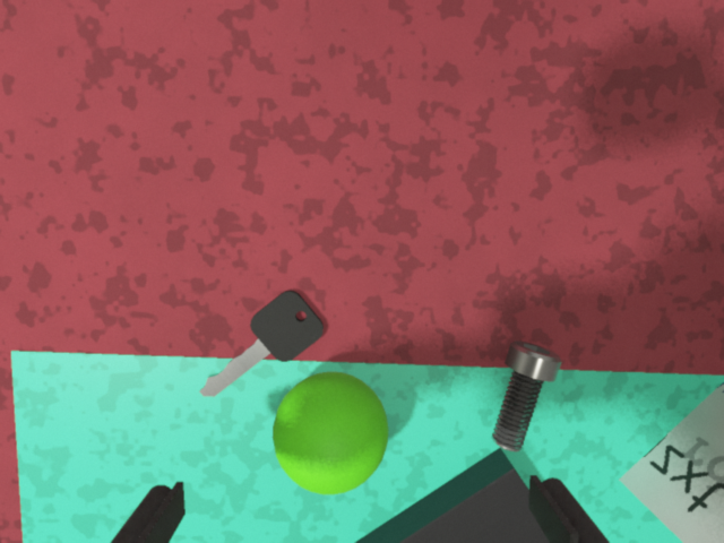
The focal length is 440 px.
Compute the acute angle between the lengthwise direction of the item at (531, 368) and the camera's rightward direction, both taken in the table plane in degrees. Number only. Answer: 76
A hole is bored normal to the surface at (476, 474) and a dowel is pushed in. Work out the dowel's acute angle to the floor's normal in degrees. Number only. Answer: 90
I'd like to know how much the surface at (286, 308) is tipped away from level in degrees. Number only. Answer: 0
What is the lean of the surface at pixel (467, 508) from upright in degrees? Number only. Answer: 89
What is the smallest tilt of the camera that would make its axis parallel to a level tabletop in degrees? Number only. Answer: 81
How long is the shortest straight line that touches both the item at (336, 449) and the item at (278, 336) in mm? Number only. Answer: 10
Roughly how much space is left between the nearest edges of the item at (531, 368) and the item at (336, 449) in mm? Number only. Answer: 43
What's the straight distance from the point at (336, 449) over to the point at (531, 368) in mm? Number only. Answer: 74
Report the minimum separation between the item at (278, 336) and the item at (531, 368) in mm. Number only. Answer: 69
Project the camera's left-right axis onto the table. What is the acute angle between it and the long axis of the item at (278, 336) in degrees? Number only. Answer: 38
